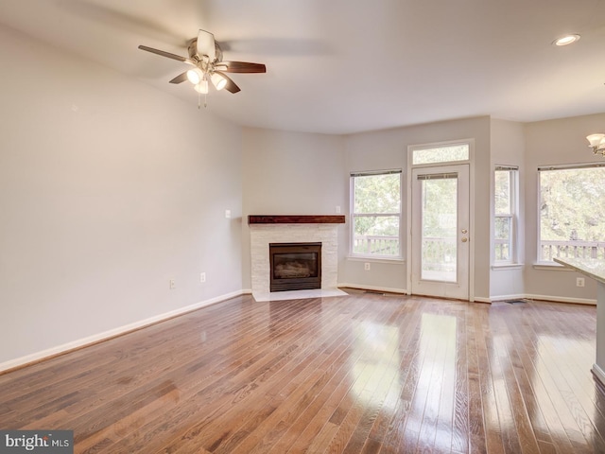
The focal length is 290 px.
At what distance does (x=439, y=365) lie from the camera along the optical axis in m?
2.42

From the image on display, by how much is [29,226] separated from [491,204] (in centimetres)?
535

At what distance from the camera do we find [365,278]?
5.07 metres

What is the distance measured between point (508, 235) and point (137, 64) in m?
5.35

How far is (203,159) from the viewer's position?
160 inches

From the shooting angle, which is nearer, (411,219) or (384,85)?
(384,85)

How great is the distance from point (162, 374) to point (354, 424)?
1.52 metres

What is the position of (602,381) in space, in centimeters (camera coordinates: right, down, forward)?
(219, 113, 214)

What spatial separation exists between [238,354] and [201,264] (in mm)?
1750

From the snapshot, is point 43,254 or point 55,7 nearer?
point 55,7

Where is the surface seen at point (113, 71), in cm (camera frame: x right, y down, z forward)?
(-191, -158, 297)

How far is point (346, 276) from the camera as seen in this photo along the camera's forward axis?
520 cm

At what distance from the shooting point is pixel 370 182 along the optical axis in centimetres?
507

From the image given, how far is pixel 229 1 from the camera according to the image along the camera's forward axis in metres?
2.00

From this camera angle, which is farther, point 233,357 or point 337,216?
point 337,216

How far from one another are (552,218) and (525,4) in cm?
356

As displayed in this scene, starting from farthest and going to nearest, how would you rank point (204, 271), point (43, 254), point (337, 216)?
point (337, 216) → point (204, 271) → point (43, 254)

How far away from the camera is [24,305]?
2.40m

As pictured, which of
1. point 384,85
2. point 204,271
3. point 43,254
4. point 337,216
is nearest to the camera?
point 43,254

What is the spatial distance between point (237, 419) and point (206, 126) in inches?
142

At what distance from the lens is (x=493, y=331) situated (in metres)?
3.18

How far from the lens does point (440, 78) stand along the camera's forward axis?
307cm

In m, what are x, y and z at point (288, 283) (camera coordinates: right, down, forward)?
(-0.23, 0.95, 4.96)
